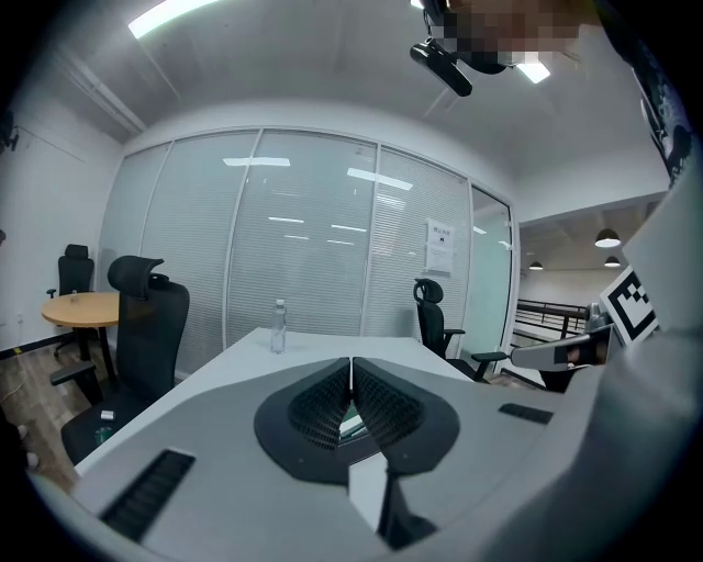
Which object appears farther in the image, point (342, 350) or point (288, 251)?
point (288, 251)

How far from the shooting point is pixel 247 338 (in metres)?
0.73

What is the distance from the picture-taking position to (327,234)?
4.051 ft

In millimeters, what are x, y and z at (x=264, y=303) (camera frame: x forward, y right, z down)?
(1159, -637, 176)

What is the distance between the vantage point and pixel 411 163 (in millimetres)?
1358

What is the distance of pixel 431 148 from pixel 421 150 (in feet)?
0.52

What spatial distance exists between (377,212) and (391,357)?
3.579 ft

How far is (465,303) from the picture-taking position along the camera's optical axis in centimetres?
147.5

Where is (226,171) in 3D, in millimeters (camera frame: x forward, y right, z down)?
(1078, -1050, -935)

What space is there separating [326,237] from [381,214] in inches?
19.64

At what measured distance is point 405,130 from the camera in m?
1.35

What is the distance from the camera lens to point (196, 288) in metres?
1.06

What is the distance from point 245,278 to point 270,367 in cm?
84.4

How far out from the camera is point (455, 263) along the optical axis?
1.45 m

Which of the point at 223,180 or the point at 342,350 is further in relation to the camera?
the point at 223,180

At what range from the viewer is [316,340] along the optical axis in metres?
0.85
